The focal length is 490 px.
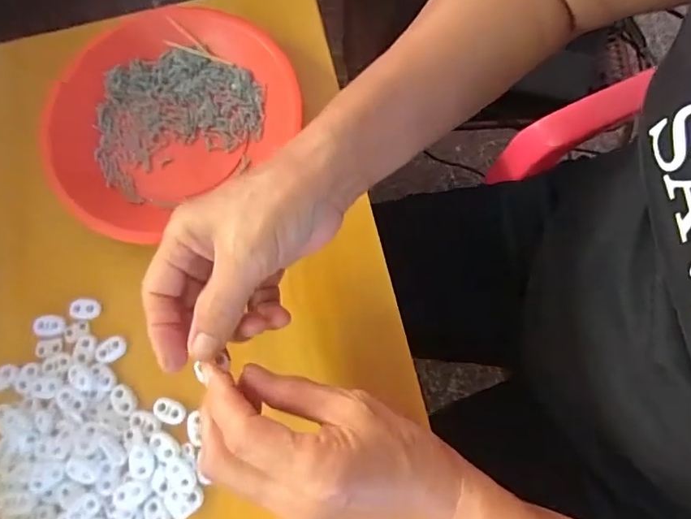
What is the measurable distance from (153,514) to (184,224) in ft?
0.64

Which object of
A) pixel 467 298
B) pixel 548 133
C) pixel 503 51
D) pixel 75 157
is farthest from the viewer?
pixel 467 298

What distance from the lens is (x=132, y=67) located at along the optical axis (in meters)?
0.40

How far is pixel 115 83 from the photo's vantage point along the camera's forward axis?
1.304 feet

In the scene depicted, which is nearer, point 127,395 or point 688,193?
point 688,193

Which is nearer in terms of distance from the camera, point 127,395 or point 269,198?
point 269,198

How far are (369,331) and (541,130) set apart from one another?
0.25 metres

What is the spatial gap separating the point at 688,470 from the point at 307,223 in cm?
25.2

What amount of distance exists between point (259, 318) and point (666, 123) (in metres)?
0.22

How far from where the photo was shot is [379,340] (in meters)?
0.37

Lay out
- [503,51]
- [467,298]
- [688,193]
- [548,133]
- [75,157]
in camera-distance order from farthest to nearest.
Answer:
[467,298] → [548,133] → [75,157] → [503,51] → [688,193]

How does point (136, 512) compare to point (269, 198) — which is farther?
point (136, 512)

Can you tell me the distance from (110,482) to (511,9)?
1.278 ft

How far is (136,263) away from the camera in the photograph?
0.35 metres

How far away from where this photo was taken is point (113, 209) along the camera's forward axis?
1.198ft

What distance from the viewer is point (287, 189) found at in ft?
0.82

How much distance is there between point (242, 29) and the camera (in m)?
0.40

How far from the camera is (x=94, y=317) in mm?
357

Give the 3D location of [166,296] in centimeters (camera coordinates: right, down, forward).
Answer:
(-9.8, 2.0, 27.0)

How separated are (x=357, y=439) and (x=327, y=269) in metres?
0.16

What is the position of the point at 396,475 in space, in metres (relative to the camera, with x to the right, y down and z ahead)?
(0.025, 0.106, 0.241)

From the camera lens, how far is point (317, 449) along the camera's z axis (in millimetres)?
228

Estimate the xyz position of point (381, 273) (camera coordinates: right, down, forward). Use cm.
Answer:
(2.7, 1.0, 37.0)
